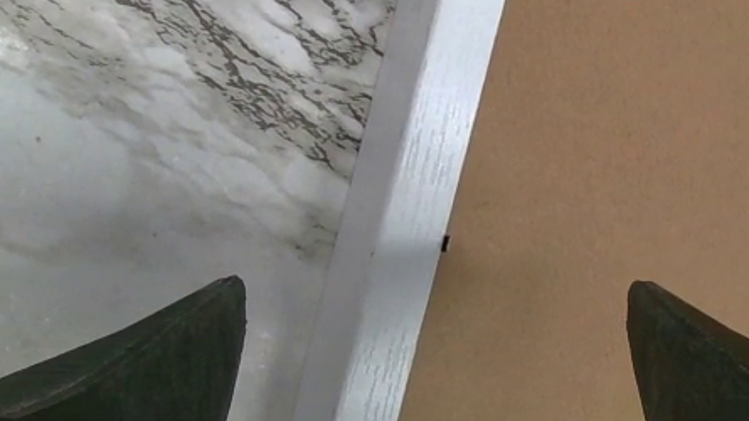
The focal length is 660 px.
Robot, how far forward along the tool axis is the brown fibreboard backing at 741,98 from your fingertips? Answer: 4 in.
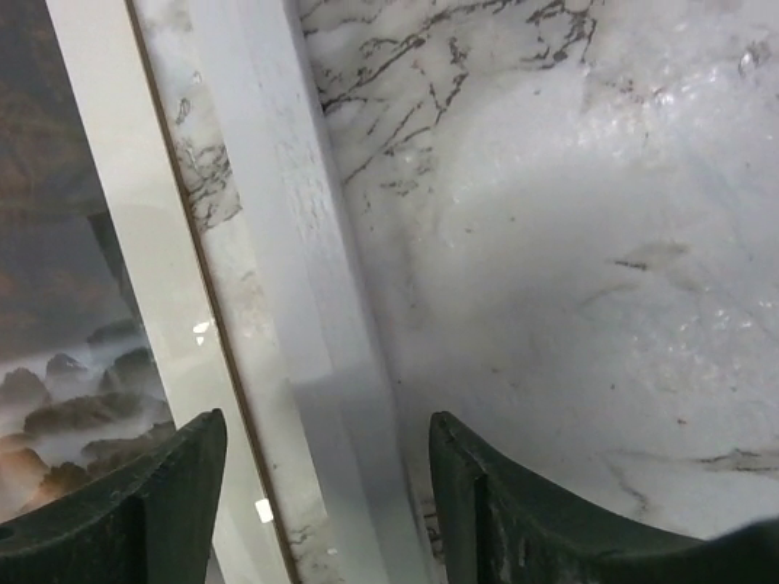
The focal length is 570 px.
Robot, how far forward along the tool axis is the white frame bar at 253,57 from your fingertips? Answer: 3 in.
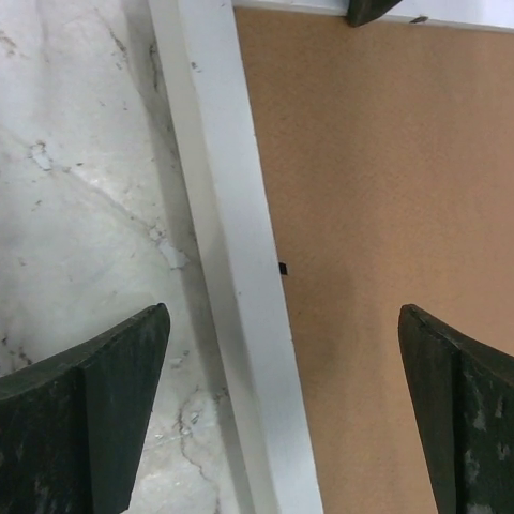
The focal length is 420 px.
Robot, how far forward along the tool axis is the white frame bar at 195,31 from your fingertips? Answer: 2 in.
